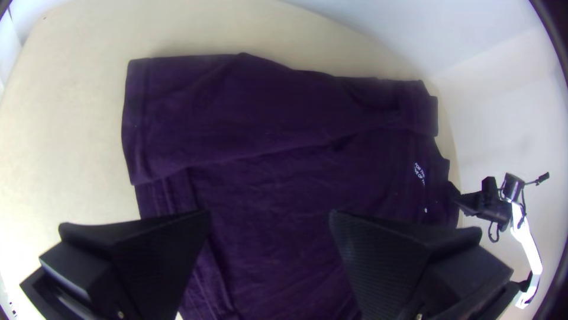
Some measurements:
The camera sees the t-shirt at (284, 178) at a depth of 8.3 in.
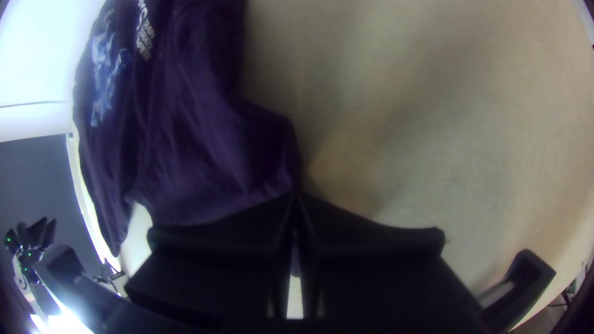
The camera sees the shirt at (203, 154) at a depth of 5.8 in.
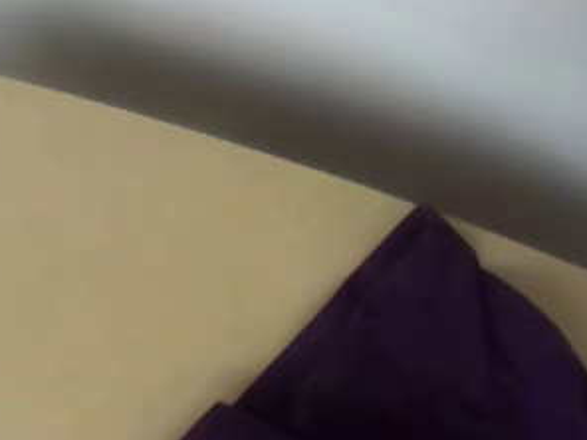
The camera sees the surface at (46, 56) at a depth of 22.9 in.
